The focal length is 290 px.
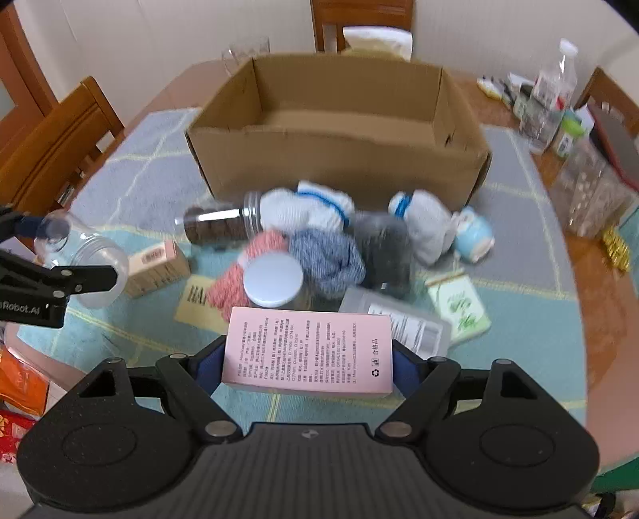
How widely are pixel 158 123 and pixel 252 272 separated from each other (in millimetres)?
478

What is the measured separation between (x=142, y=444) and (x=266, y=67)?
0.47 meters

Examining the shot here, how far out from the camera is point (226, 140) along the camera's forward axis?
25.2 cm

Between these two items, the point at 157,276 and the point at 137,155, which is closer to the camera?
the point at 157,276

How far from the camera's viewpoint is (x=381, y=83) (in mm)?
363

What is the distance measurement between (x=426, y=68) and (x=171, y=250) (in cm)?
40.6

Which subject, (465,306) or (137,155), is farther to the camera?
(137,155)

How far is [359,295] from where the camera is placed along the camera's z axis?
0.21 meters

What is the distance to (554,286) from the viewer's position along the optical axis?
258mm

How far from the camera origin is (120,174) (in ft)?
1.31

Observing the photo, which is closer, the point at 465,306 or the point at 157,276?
the point at 465,306

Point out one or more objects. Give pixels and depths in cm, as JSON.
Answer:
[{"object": "flat pink box", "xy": [307, 343], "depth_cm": 11.8}, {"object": "green packet", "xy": [459, 311], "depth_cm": 23.6}, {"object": "small tan carton", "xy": [156, 267], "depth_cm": 26.4}, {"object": "white-lidded jar", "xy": [274, 279], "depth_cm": 18.6}]

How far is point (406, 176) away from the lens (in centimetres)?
25.5

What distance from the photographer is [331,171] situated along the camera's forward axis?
268 millimetres

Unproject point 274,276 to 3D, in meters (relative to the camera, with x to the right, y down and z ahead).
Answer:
(-0.022, 0.002, 0.187)

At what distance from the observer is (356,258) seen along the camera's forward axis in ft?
0.72

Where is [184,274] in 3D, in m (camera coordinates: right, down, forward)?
(-0.131, 0.001, 0.292)

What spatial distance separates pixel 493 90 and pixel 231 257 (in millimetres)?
647
